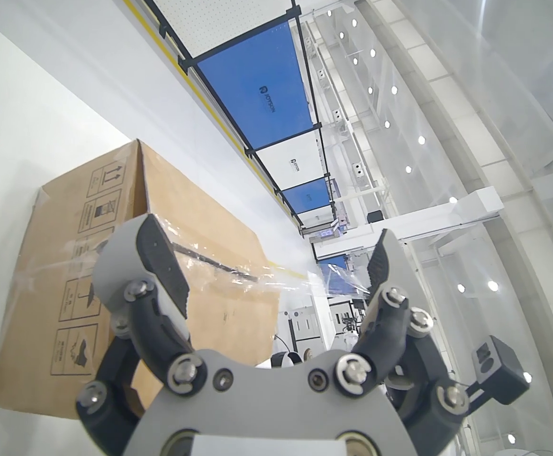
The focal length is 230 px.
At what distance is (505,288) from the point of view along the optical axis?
19.005ft

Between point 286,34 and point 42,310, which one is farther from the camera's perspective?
point 286,34

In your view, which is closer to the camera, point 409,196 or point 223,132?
point 223,132

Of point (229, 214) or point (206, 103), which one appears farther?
point (206, 103)

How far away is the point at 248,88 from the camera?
2347 millimetres

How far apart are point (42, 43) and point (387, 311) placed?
146.2 centimetres

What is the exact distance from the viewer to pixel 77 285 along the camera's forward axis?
171mm

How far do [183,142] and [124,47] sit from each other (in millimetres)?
666

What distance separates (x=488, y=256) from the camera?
20.790 ft

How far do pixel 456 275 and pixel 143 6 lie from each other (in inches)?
367.39

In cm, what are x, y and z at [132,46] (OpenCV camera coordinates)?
(-94.4, -119.2, 135.2)

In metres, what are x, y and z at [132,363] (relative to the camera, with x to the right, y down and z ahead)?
(-0.050, 0.047, 0.076)

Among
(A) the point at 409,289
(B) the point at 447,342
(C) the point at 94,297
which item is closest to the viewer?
(A) the point at 409,289

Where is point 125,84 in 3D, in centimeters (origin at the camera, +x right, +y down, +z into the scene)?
(-88.5, -83.8, 122.7)

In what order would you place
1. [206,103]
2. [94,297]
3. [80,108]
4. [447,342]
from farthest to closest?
[447,342], [206,103], [80,108], [94,297]

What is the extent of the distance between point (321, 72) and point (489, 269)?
25.555ft

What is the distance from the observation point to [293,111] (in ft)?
9.006

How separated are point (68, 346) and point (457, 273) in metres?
9.249

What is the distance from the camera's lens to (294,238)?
17.468 ft

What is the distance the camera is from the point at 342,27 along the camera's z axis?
7669 mm

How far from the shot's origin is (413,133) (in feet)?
23.267

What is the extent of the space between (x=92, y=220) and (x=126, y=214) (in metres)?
0.042

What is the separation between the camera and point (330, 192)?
4884 millimetres
